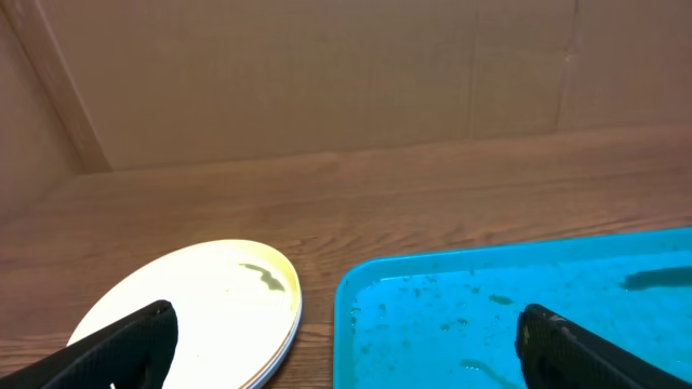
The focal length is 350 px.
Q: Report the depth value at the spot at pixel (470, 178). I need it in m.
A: 0.491 m
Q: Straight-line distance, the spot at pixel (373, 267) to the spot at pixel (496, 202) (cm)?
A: 19.7 cm
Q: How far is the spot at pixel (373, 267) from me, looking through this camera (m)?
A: 0.335 m
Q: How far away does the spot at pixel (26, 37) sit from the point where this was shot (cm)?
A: 55.6 cm
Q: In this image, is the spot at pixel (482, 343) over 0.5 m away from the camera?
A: Nope
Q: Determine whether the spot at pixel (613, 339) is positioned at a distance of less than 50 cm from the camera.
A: Yep
